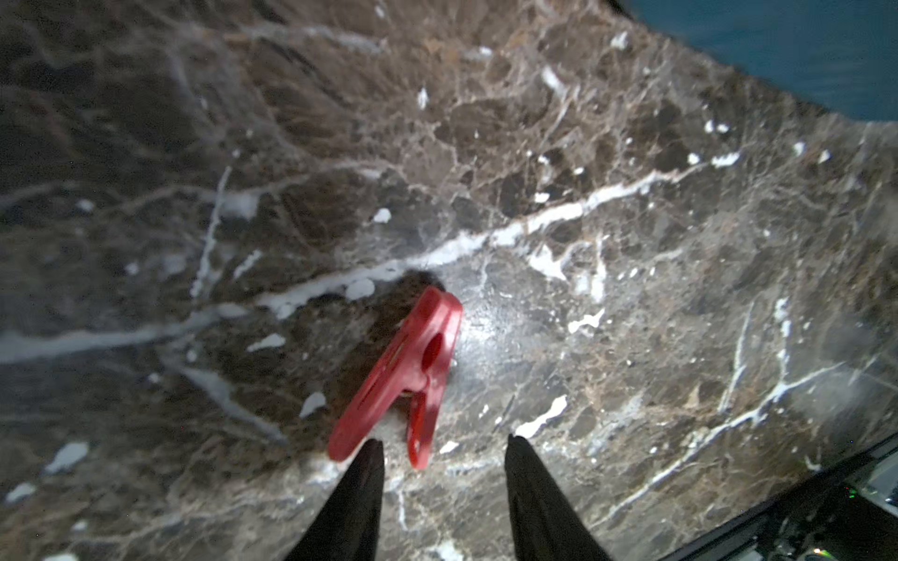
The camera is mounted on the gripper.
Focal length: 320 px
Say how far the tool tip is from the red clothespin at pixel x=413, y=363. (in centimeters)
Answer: 2.8
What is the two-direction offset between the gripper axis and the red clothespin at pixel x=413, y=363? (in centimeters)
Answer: left 0.8 and up 2.6
